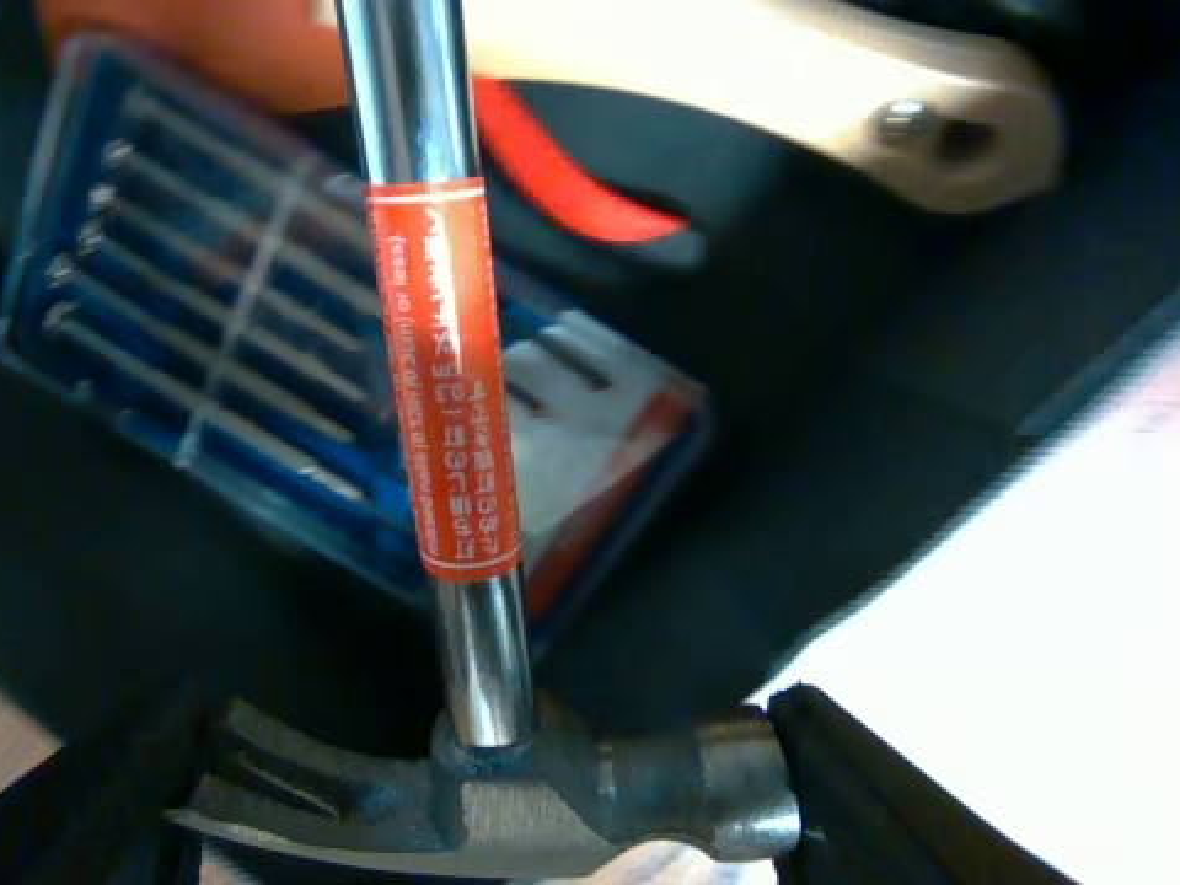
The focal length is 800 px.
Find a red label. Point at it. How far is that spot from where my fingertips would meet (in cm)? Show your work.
Where the fingertips would meet: pixel (491, 726), depth ≈ 9.5 cm
Red label: pixel (426, 217), depth ≈ 6.7 cm
Forward = object depth - fingertip depth = 6.7 - 9.5 = -2.8 cm
Right of the fingertips ≈ -0.5 cm
Down from the fingertips ≈ -5.3 cm
Straight-line distance = √(forward² + right² + down²) = √((-2.8)² + (-0.5)² + (-5.3)²) = 6.0 cm
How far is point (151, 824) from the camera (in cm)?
7.6
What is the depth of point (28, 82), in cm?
16.1
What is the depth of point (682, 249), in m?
0.153
